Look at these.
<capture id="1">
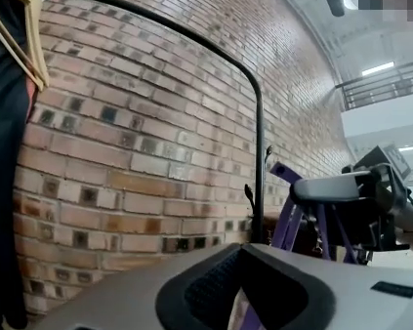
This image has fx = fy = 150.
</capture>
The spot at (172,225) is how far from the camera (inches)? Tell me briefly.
Its depth is about 18.9in.
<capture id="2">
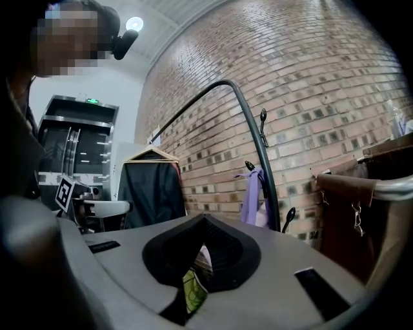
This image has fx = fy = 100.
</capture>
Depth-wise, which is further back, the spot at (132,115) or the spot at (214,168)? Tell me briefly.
The spot at (132,115), it's more distant.
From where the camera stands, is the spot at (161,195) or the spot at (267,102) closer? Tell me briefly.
Closer: the spot at (267,102)
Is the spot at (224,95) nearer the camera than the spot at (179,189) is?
Yep.
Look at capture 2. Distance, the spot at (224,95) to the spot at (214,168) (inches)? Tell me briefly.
Close to 20.2in.
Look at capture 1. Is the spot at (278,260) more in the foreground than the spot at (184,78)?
Yep.
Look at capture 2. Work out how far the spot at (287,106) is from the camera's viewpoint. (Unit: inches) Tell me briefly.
It's 14.2in away.
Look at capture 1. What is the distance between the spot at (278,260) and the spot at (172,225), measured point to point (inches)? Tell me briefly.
Roughly 18.2in.
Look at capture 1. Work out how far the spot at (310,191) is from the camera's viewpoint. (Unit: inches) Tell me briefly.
It's about 5.1in away.
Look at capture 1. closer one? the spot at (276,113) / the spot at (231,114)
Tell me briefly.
The spot at (231,114) is the nearer one.
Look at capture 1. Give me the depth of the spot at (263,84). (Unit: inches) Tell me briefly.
About 33.1in.
